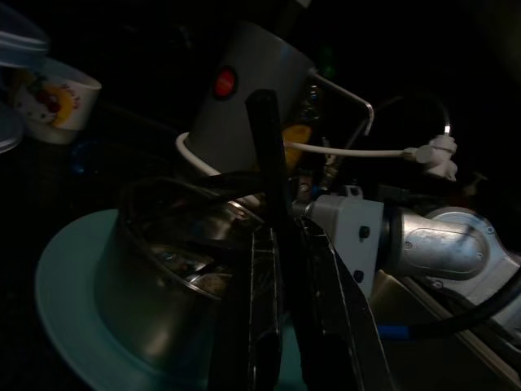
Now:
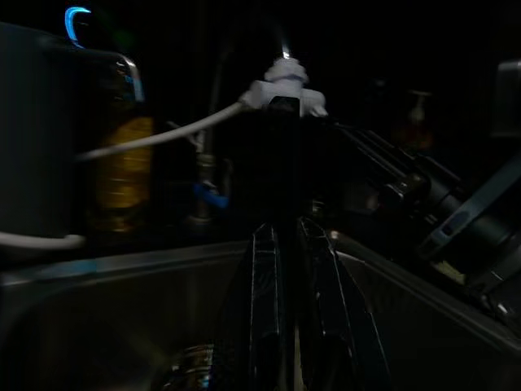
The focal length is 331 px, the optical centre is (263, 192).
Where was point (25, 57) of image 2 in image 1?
[297, 79]
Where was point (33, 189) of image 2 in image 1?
[251, 156]
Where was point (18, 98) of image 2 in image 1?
[279, 101]
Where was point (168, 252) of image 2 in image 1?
hidden
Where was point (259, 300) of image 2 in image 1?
on the gripper
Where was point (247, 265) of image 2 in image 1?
on the gripper
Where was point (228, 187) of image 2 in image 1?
hidden
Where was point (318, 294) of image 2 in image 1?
on the gripper
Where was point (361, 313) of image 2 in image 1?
on the gripper
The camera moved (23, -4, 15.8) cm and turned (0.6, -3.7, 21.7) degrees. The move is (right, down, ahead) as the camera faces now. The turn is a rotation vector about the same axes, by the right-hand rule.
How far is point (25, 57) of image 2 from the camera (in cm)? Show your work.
Same point in image 1: (297, 79)
Lens distortion: small
Corrected for the turn = (297, 79) rotated by (-0.6, 3.7, -21.7) degrees = (274, 74)
Shift in x = 274 − 25 = 249 px
Pixels from centre = 274 − 263 = 11 px
Depth = (focal length × move right − pixels from centre × move ahead) ÷ shift = (331 × 23 − 11 × 15.8) ÷ 249 = (7613 − 173.8) ÷ 249 = 7439.2 ÷ 249 = 29.9 cm
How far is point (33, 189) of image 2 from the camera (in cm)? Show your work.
Same point in image 1: (251, 156)
Lens distortion: small
Corrected for the turn = (251, 156) rotated by (-0.6, 3.7, -21.7) degrees = (260, 162)
Shift in x = 260 − 33 = 227 px
Pixels from centre = 260 − 263 = -3 px
Depth = (focal length × move right − pixels from centre × move ahead) ÷ shift = (331 × 23 − (-3) × 15.8) ÷ 227 = (7613 − (-47.4)) ÷ 227 = 7660.4 ÷ 227 = 33.7 cm
